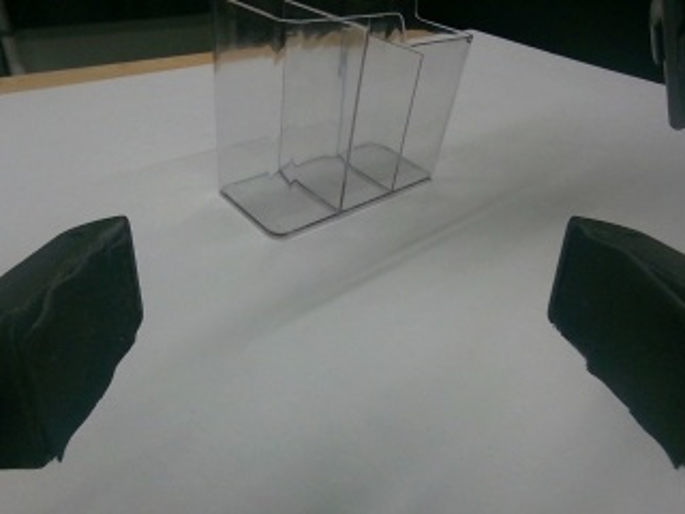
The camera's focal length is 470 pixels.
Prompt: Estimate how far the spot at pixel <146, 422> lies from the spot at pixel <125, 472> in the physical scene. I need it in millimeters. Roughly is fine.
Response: 17

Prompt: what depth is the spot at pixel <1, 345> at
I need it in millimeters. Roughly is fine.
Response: 57

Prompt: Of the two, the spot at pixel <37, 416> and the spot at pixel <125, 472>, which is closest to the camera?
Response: spot at pixel <37, 416>

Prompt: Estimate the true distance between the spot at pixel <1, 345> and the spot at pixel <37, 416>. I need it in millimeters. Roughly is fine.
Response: 12

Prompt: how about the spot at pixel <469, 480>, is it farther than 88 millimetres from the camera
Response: Yep

